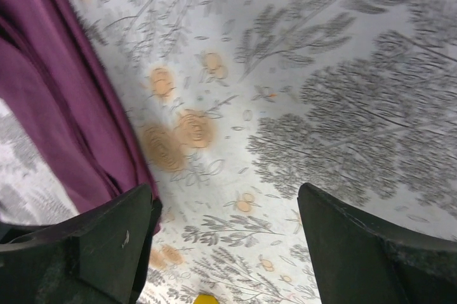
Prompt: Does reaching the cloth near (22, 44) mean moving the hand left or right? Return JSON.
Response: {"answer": "left"}

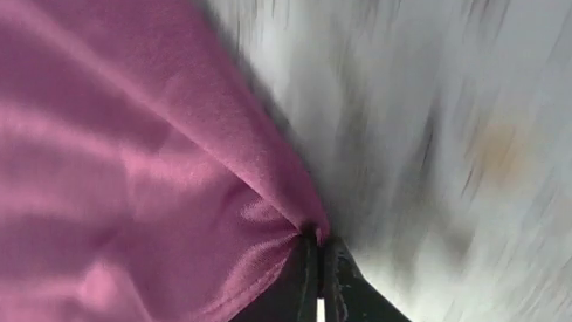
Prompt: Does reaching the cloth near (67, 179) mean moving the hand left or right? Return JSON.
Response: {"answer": "left"}

